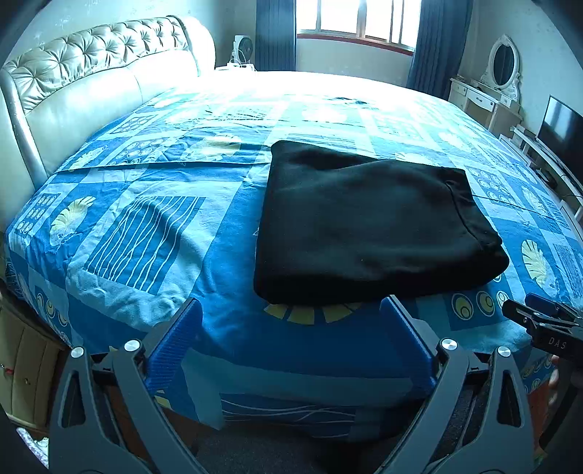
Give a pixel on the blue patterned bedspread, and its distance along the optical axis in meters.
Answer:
(153, 226), 0.260 meters

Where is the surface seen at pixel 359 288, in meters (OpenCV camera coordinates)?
(0.054, 0.043, 0.169)

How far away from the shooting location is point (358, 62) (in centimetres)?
223.3

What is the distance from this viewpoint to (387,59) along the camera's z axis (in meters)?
2.100

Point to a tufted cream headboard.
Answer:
(91,87)

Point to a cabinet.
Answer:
(22,364)

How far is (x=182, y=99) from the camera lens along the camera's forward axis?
761mm

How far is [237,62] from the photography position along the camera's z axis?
1928mm

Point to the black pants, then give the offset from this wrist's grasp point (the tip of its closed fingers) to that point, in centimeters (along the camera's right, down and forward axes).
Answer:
(364,226), offset (6.9, -4.3, 7.3)

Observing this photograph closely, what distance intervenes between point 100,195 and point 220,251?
1.041 feet

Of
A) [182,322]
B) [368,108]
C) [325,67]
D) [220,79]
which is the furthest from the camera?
[325,67]

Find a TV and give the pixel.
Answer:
(561, 127)

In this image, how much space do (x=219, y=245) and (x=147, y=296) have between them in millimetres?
100

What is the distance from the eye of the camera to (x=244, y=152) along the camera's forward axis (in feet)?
1.292

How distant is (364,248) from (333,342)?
86mm

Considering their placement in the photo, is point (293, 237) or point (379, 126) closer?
point (293, 237)

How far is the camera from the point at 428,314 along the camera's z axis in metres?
0.186

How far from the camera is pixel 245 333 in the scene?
0.578 feet

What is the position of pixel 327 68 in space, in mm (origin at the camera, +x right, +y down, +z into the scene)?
(480, -2221, 2366)

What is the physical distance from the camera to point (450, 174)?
262 mm

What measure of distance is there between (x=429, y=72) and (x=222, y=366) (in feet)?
11.362

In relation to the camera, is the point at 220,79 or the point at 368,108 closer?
the point at 368,108
